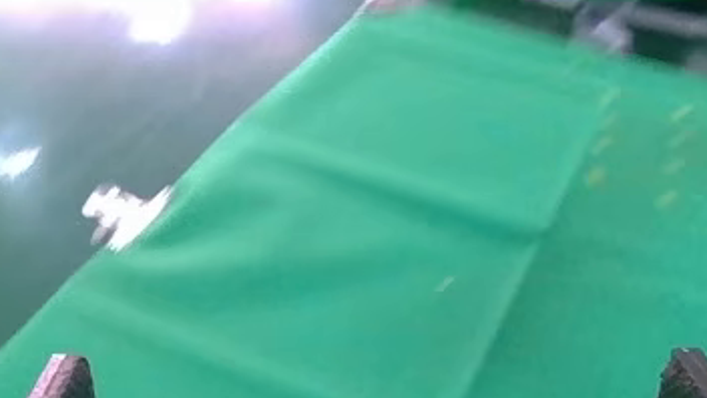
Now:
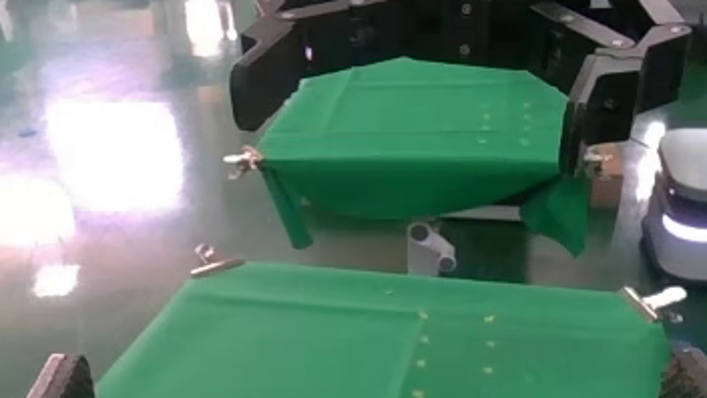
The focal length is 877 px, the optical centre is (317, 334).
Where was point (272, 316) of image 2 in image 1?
[443, 67]
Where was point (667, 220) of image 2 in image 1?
out of view
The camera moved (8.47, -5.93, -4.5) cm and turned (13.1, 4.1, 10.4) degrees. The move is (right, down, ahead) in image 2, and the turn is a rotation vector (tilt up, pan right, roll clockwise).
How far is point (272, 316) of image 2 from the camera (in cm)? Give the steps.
Match in image 1: (443, 67)
Lens distortion: small
Corrected for the turn = (443, 67) rotated by (-13.1, -4.1, -10.4) degrees = (346, 264)
Parallax in x = 346 − 272 = 74 px
Pixels from centre = 346 − 317 = 29 px
Depth = (focal length × move right − pixels from centre × move ahead) ÷ parallax = (877 × 8.47 − 29 × (-4.5)) ÷ 74 = (7428.19 − (-130.5)) ÷ 74 = 7558.69 ÷ 74 = 102.1 cm
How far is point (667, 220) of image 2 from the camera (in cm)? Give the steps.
Match in image 1: out of view, so can't triangulate
Depth by eye ≈ 206.2 cm
